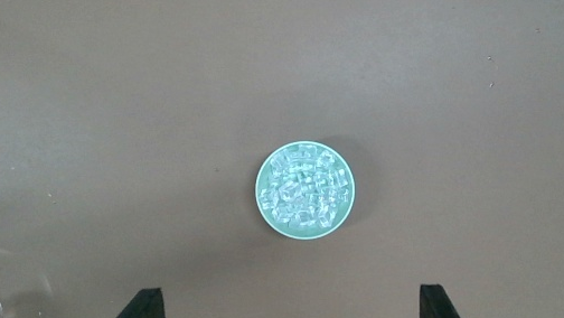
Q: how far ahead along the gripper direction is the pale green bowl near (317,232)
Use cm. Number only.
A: 42.3
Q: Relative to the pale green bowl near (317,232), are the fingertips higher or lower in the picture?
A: lower
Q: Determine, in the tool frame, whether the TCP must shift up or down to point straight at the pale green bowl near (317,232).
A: down
